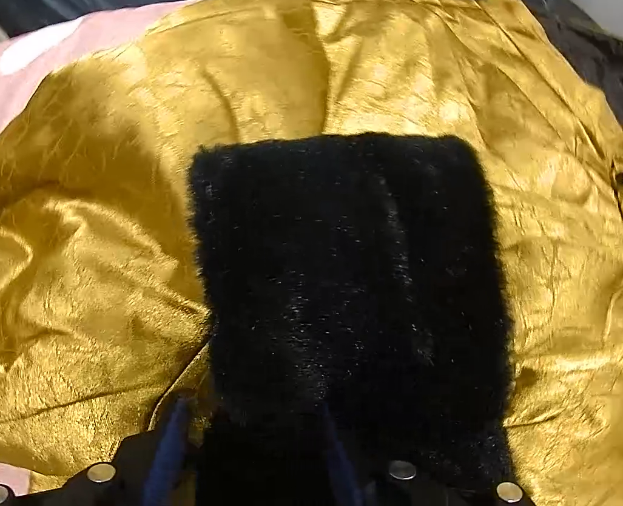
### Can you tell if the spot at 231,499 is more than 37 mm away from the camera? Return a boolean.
true

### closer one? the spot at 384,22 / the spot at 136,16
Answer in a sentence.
Of the spot at 384,22 and the spot at 136,16, the camera is closer to the spot at 384,22.

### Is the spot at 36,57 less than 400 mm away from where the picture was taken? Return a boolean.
true

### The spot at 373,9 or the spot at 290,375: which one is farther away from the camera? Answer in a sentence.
Between the spot at 373,9 and the spot at 290,375, the object deeper in the scene is the spot at 373,9.

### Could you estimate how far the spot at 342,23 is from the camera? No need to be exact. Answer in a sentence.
Seen from the camera, the spot at 342,23 lies at a depth of 198 mm.

